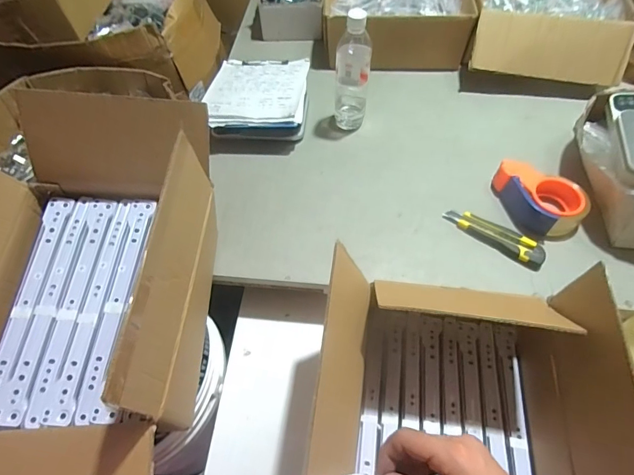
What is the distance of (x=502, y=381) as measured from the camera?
599mm

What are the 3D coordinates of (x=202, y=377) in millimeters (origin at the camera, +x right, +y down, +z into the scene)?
(-172, 211, 571)

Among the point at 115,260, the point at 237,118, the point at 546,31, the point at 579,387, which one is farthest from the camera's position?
the point at 546,31

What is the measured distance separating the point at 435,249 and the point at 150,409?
0.485m

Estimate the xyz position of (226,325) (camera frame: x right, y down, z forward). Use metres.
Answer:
(-0.164, 0.159, 0.690)

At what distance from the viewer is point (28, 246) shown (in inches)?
19.64

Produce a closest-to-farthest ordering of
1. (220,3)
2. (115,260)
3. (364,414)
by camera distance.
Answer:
(115,260), (364,414), (220,3)

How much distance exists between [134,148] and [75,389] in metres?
0.313

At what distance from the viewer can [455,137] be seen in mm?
809

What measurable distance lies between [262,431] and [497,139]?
701 mm

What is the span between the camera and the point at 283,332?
2.227 ft

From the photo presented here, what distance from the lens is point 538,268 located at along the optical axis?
2.071ft

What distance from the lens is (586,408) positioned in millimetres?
450

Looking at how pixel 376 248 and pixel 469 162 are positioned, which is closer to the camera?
pixel 376 248

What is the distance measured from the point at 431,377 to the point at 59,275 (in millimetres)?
552

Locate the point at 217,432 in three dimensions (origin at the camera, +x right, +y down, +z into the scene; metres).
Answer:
(-0.153, 0.300, 0.585)

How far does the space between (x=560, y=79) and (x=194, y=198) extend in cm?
82.4

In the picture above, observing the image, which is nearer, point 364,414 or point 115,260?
point 115,260

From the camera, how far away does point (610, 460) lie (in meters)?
0.402

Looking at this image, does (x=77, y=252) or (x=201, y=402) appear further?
(x=201, y=402)

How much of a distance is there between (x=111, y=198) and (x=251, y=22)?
0.761 m

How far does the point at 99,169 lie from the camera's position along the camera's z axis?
0.521 m

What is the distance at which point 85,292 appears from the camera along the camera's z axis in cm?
49.0
